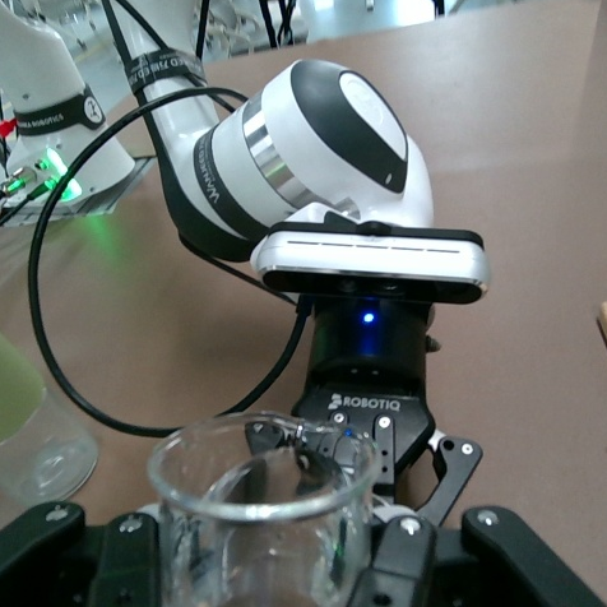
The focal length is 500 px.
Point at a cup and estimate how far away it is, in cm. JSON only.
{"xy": [267, 492], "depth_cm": 13.6}
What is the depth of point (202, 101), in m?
0.382
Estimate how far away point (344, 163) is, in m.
0.305
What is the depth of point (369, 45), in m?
1.171
